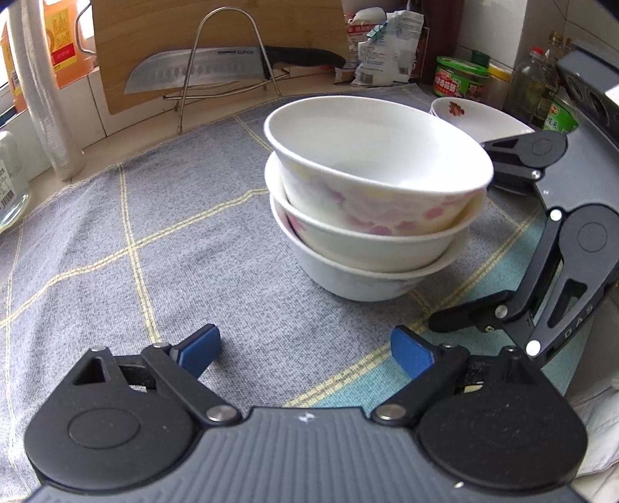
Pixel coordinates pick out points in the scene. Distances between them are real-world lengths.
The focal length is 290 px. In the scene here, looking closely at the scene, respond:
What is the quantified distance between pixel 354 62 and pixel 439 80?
158 mm

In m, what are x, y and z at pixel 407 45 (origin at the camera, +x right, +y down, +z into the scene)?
(0.174, -0.367, 0.372)

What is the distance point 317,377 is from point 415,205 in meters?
0.103

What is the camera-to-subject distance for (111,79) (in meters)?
0.228

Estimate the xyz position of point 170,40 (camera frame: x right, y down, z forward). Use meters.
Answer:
(-0.161, -0.261, 0.240)

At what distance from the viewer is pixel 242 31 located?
0.274 meters

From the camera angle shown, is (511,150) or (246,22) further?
(246,22)

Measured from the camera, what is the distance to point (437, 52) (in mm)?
422

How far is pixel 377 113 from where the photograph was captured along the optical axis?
0.160 meters

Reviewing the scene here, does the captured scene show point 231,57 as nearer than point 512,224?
No

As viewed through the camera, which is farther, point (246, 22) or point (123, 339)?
point (246, 22)

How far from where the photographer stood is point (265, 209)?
0.223 m

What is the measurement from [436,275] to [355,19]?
47.7cm

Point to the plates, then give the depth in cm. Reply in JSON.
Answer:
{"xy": [472, 115], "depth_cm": 31.1}

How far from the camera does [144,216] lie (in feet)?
0.719

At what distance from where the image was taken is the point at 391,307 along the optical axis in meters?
0.173

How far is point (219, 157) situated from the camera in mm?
269

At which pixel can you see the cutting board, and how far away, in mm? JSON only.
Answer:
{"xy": [217, 42], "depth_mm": 268}

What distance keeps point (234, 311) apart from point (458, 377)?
0.424 feet
